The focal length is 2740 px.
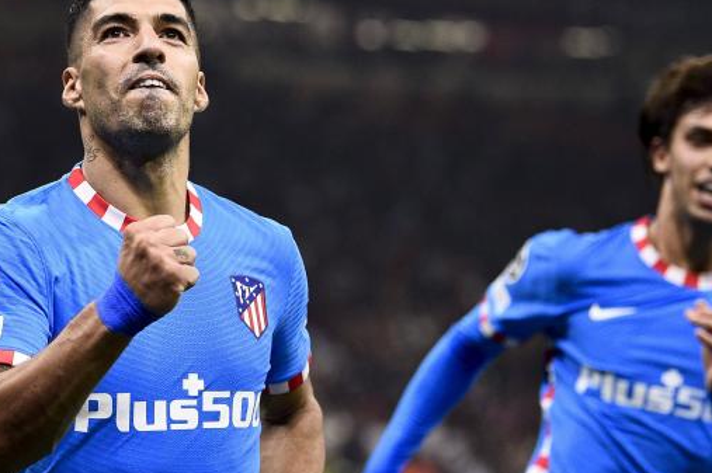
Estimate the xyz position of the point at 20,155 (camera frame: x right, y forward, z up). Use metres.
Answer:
(-5.31, 43.38, 1.29)

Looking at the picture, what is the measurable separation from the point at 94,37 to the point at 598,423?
282cm

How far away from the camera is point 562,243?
8626 mm

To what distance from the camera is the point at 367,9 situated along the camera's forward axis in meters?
50.8

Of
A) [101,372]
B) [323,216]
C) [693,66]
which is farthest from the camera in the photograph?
[323,216]

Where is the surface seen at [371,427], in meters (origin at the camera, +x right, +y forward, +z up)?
(0.20, 36.01, -2.51)

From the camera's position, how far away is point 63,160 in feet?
144

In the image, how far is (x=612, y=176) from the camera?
164 ft

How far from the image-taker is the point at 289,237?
644 cm

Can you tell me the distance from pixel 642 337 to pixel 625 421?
31 cm

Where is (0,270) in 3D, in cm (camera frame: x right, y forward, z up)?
(-67, 517, -6)

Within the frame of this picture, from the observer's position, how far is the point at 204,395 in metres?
5.55

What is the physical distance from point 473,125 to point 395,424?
4286 cm

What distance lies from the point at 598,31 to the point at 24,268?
48.0 metres

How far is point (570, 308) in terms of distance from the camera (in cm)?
843

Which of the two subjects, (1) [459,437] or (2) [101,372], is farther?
(1) [459,437]

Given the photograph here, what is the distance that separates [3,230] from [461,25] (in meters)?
47.5

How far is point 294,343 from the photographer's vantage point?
6.35 meters

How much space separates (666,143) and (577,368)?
781 millimetres

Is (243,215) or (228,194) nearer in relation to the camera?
(243,215)

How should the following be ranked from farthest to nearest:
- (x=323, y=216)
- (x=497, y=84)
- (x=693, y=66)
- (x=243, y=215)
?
(x=497, y=84) > (x=323, y=216) > (x=693, y=66) > (x=243, y=215)

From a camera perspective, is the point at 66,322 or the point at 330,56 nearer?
the point at 66,322

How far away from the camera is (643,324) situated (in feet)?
26.8
